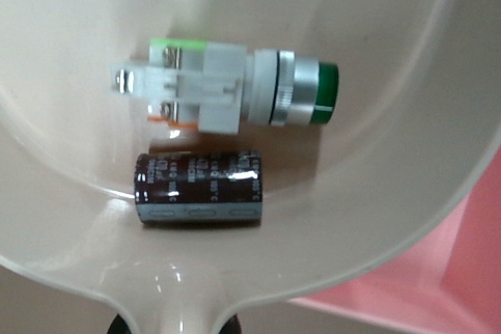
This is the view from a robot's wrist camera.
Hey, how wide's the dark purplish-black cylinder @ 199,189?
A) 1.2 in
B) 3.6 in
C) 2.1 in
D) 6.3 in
A
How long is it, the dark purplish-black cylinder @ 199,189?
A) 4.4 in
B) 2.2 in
B
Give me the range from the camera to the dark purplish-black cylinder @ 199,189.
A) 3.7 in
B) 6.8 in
B
